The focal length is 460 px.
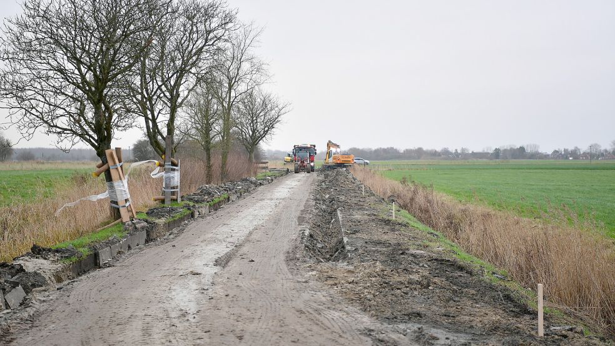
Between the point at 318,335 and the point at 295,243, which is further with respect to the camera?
the point at 295,243

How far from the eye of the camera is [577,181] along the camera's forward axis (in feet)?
152

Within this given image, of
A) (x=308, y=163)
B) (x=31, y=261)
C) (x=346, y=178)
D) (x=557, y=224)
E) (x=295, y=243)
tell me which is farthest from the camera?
(x=308, y=163)

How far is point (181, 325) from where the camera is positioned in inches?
207

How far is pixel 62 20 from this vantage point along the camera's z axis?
10992mm

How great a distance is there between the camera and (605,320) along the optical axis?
7.39 meters

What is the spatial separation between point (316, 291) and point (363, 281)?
920 millimetres

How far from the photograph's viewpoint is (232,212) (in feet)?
52.8

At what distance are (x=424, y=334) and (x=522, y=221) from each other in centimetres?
1184

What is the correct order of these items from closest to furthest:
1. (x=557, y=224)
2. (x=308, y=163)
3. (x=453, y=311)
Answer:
(x=453, y=311) → (x=557, y=224) → (x=308, y=163)

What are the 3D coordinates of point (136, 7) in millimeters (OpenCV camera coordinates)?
(-4614, -4445, 12383)

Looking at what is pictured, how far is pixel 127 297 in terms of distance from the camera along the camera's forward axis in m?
6.40

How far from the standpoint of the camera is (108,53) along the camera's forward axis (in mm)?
11648

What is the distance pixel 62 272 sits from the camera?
25.5 ft

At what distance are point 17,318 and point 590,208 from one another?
26.1 metres

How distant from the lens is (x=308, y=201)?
1981 centimetres

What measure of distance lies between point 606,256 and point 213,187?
1643 cm

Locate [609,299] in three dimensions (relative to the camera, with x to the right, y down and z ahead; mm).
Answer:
(5067, 2119, 7715)

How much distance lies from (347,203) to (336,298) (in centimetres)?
1244

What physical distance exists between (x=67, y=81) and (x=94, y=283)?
640cm

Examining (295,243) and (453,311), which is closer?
(453,311)

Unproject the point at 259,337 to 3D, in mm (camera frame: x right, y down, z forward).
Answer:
(-512, 1750, 4895)
